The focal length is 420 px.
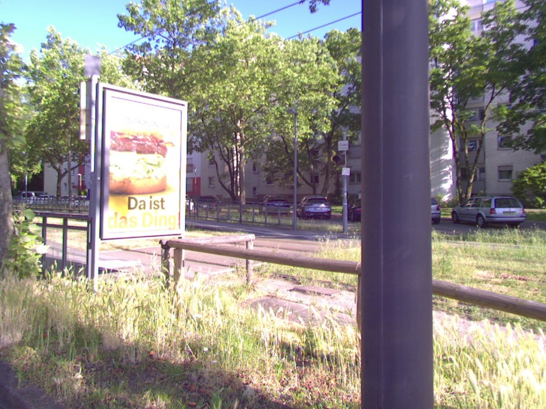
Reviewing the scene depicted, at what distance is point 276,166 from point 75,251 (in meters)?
36.2

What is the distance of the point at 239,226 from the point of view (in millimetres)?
17884

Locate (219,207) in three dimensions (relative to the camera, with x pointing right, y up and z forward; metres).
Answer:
(-2.49, -0.12, 19.30)

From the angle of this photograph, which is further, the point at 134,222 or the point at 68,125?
the point at 68,125

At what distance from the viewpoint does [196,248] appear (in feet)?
36.5

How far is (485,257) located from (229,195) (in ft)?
116

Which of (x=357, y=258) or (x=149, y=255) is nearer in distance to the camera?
(x=357, y=258)

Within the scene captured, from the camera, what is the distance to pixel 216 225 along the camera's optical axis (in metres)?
18.0

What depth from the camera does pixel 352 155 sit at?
1854 inches

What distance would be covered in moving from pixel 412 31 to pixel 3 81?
17.3ft

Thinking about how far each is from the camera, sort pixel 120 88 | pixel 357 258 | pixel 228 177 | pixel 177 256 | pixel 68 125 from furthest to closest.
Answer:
pixel 228 177 > pixel 68 125 > pixel 177 256 > pixel 357 258 > pixel 120 88

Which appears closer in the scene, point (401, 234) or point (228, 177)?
point (401, 234)

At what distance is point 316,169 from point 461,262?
1517 inches

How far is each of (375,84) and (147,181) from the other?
421cm

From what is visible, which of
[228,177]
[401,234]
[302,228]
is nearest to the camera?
[401,234]

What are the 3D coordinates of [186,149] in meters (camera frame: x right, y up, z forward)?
(-1.30, 0.80, 6.26)

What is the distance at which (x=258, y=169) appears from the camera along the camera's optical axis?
48407 millimetres

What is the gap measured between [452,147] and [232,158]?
21272 millimetres

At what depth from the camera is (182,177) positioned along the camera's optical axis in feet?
20.0

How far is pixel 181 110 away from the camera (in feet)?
20.1

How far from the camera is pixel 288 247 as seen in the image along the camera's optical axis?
11646mm

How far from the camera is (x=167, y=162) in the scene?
5.97 m

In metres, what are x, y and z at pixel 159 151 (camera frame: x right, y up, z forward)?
(-1.60, 0.73, 5.84)
